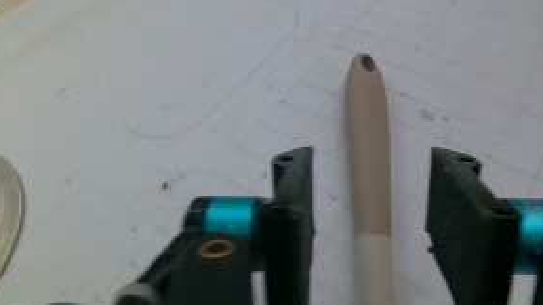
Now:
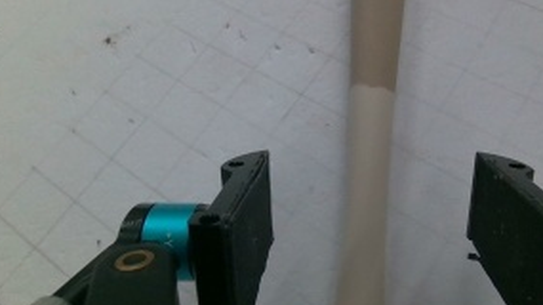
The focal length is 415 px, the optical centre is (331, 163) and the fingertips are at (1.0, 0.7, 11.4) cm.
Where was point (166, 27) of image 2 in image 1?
[213, 176]
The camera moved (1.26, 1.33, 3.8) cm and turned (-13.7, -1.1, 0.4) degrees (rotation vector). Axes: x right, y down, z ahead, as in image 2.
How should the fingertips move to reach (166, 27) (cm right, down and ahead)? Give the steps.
Match in image 1: (213, 176)
Lens distortion: small
Corrected for the turn = (213, 176) rotated by (13.7, 1.1, -0.4) degrees = (219, 77)
Disparity in x = 219 - 166 = 53 px
Pixels from centre = 219 - 331 = -112 px
Depth = (focal length * move right - pixels from centre * move ahead) / disparity = (415 * 1.26 - (-112) * 3.8) / 53 = (522.9 - (-425.6)) / 53 = 948.5 / 53 = 17.9 cm
Right of the camera = (x - centre x) * depth / focal length = (166 - 331) * 17.9 / 415 = -7.1 cm
Down from the camera = (y - centre y) * depth / focal length = (27 - 163) * 17.9 / 415 = -5.9 cm
From the fingertips = (right, down, depth) - fingertips = (-7.1, -5.9, 17.9) - (1.0, 0.7, 11.4) = (-8.1, -6.6, 6.5) cm
Is that point where the fingertips would close? no
